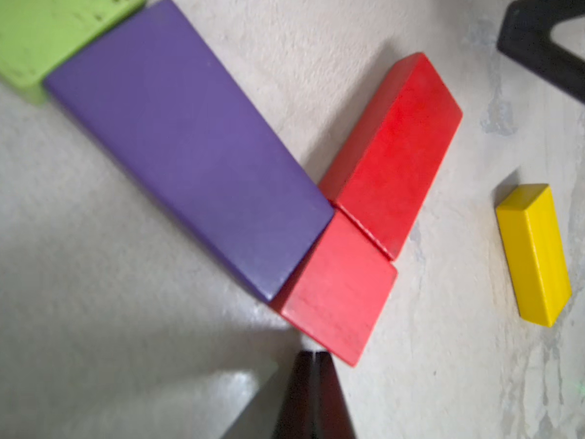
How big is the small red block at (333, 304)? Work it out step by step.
Actual span ~ 2.9 cm
Edge pixels: (311, 337), (375, 247)
Apparent span = sqrt((375 - 311)**2 + (337 - 247)**2) = 110 px
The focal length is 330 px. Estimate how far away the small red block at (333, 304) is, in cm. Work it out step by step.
Distance = focal length * actual span / apparent span = 330 * 2.9 / 110 = 8.7 cm
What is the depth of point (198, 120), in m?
0.068
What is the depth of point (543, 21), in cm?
10.7
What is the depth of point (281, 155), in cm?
7.8
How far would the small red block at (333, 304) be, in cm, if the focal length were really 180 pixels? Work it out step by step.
Distance = focal length * actual span / apparent span = 180 * 2.9 / 110 = 4.7 cm
